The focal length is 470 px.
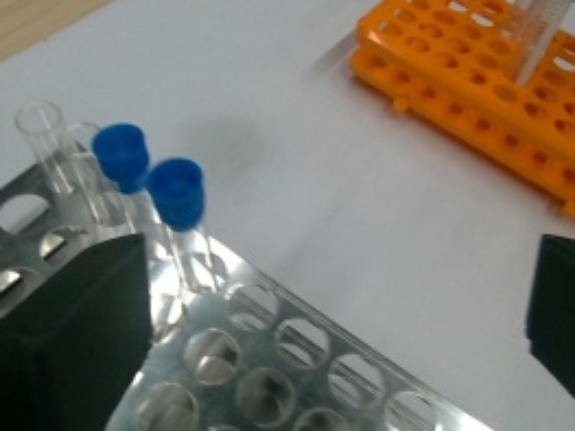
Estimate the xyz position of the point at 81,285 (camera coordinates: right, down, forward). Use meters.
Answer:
(-0.032, 0.011, 0.075)

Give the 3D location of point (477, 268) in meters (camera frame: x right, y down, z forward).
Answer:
(0.118, 0.033, 0.290)

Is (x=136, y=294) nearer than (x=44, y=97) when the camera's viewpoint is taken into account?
Yes

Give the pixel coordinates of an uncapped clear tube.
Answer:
[40, 143]

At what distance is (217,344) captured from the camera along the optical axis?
0.551 feet

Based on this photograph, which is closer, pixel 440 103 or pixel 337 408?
pixel 337 408

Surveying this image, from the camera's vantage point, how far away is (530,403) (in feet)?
0.809

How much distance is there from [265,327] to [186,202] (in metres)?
0.061

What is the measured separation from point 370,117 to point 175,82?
142 millimetres

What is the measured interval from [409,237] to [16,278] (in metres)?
0.214

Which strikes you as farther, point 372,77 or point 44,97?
point 372,77

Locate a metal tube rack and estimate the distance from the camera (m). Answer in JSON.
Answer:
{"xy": [272, 392], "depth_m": 0.162}

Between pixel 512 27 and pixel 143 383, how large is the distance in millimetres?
339

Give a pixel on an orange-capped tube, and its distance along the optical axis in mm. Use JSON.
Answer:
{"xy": [543, 18], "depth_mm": 288}

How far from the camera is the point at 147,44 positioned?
35.8 centimetres

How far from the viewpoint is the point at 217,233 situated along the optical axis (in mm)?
277

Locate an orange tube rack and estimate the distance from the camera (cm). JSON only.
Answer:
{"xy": [543, 108], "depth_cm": 30.7}

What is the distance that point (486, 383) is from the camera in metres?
0.249

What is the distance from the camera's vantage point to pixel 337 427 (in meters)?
0.158

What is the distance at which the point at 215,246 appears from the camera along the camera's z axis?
0.190 metres

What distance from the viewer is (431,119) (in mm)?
337
